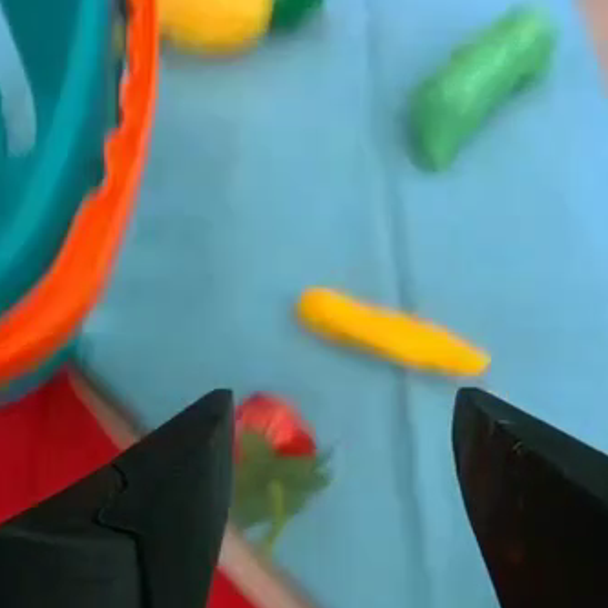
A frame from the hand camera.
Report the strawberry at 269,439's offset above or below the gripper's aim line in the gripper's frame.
The up/down offset of the strawberry at 269,439 from the tool axis, in gripper coordinates, is 0.034 m down.
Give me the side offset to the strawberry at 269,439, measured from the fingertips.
The left/right displacement of the strawberry at 269,439 relative to the tool tip is 0.013 m to the left.
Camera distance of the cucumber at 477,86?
From the look of it, the cucumber at 477,86 is 0.236 m from the camera.
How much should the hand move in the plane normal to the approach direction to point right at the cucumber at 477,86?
The in-plane displacement from the gripper axis to the cucumber at 477,86 amounts to 0.069 m to the right and 0.062 m up.
